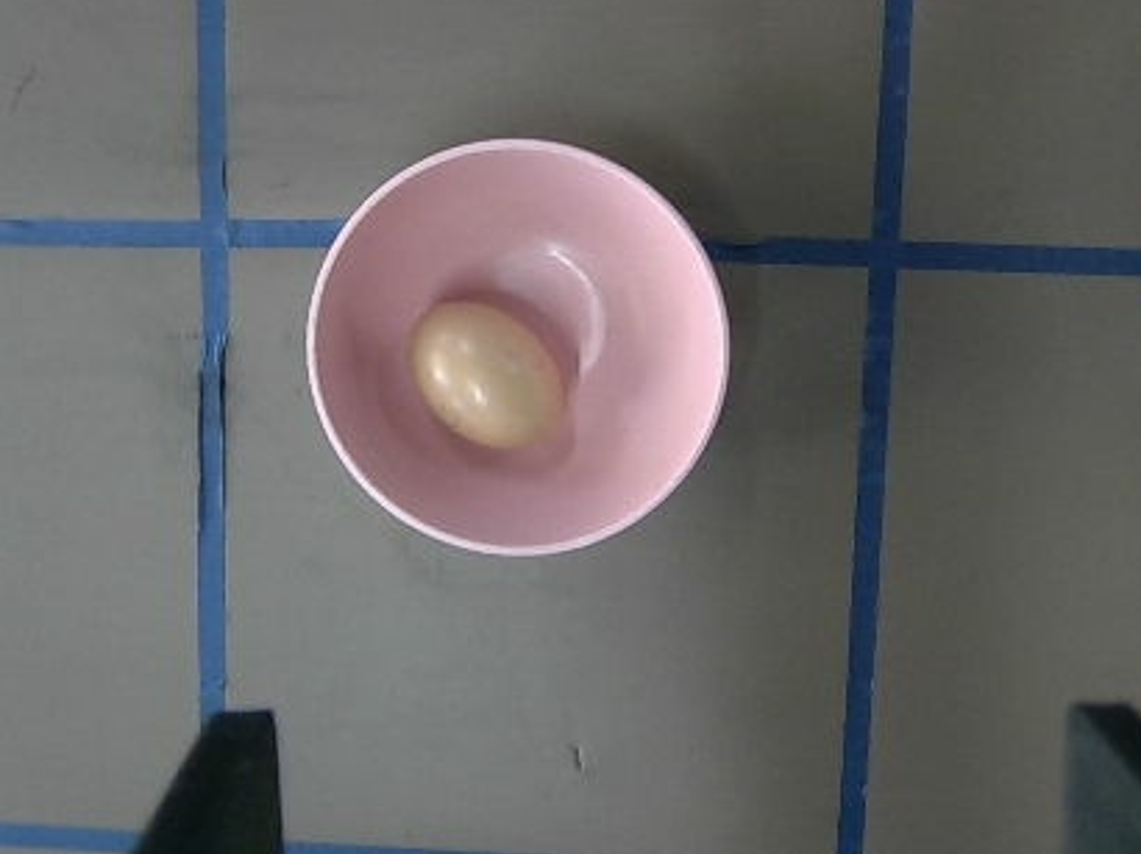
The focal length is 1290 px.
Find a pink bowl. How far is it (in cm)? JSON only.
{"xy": [546, 232], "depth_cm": 45.1}
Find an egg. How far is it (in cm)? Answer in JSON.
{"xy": [485, 371], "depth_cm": 43.1}
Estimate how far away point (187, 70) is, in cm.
46.2
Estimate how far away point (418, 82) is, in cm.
45.9
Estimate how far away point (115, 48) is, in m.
0.46
